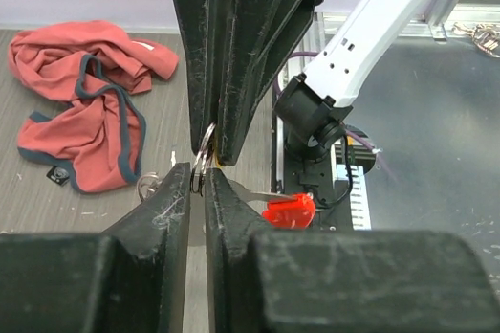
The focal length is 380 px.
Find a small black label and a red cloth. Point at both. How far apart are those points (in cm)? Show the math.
Small black label: pixel (58, 175), depth ~ 58.1 cm
Red cloth: pixel (66, 62), depth ~ 61.7 cm
Difference in the image plane ~ 18.2 cm
Depth difference = 61.7 - 58.1 = 3.6 cm
Straight-line distance = sqrt(difference in the image plane**2 + depth difference**2) = sqrt(18.2**2 + 3.6**2) = 18.6 cm
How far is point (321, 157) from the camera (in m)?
0.547
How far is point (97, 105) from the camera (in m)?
0.594
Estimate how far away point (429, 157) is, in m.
0.557
